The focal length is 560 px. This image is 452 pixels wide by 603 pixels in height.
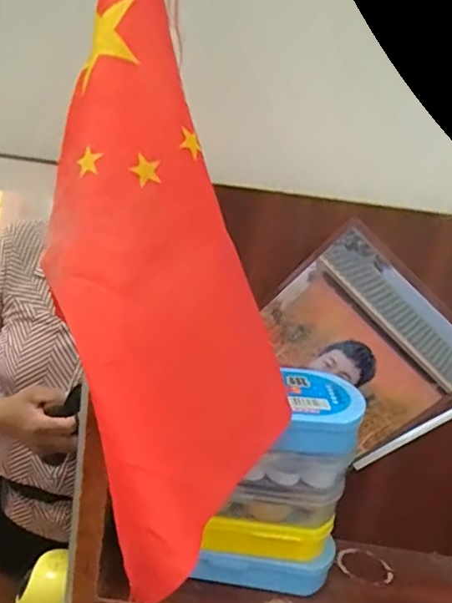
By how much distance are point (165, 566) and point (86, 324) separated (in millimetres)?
115

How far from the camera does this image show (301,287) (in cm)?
36.2

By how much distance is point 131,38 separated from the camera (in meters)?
0.284

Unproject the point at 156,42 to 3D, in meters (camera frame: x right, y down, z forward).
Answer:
(-0.036, -0.129, 0.295)

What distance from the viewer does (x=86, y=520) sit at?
0.296 m

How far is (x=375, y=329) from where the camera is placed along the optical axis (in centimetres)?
37.0

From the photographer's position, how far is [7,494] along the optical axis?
0.832m

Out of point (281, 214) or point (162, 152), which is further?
point (281, 214)

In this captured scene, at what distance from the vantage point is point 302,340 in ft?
1.229

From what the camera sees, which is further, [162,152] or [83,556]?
[83,556]

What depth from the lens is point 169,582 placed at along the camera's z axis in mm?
234

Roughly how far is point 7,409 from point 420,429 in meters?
0.496

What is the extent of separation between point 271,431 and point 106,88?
19.0 cm

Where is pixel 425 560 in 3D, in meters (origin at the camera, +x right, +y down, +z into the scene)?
(0.147, 0.192, 0.407)

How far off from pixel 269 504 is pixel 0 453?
0.664 m

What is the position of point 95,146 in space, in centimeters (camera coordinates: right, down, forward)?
(-6.2, -7.2, 26.8)

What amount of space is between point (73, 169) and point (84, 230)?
3.4 centimetres

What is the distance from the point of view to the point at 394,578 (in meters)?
0.381

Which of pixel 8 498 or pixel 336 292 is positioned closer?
pixel 336 292

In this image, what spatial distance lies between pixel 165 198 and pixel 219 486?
140mm

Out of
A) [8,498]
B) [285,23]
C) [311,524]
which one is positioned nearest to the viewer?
[311,524]

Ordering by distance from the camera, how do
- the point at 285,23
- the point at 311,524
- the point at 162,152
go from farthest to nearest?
the point at 285,23 → the point at 311,524 → the point at 162,152

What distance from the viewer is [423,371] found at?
374mm
